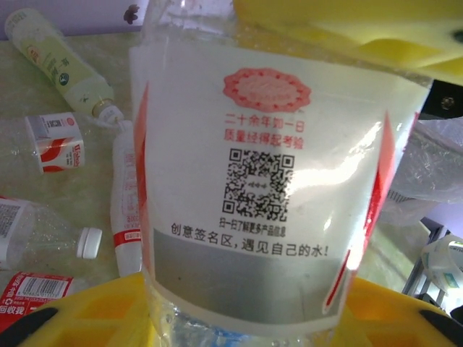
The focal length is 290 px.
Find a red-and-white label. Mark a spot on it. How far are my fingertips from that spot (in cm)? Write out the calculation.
Where the fingertips would meet: at (234, 262), depth ≈ 9.5 cm
Red-and-white label: at (55, 134), depth ≈ 32.2 cm
Ahead = object depth − fingertip depth = 32.2 − 9.5 = 22.7 cm
Right of the fingertips ≈ -20.2 cm
Down from the fingertips ≈ -7.4 cm
Total distance = √(ahead² + right² + down²) = √(22.7² + (-20.2)² + (-7.4)²) = 31.3 cm
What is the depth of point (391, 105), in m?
0.049
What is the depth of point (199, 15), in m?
0.052
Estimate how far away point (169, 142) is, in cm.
5.3
